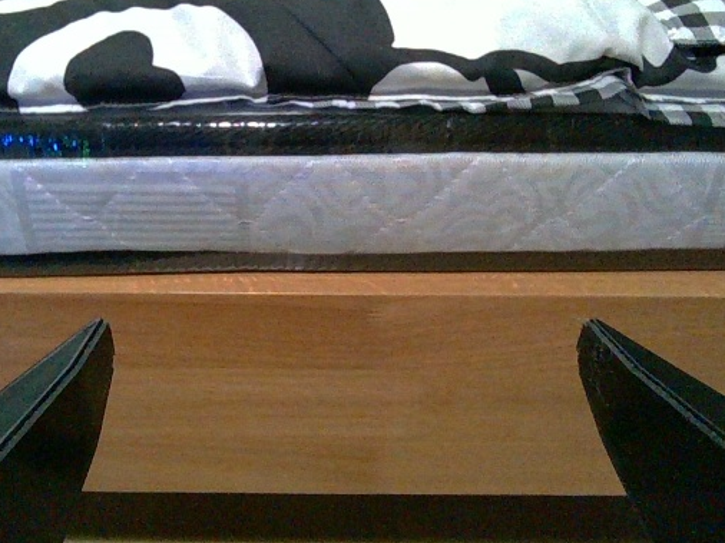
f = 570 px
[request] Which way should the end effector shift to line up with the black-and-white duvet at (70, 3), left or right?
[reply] left
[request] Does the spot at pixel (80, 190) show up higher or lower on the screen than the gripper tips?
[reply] higher
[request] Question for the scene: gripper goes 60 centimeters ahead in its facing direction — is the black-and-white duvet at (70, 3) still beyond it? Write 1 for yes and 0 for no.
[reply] 0
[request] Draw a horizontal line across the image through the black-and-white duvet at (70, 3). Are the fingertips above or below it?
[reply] below
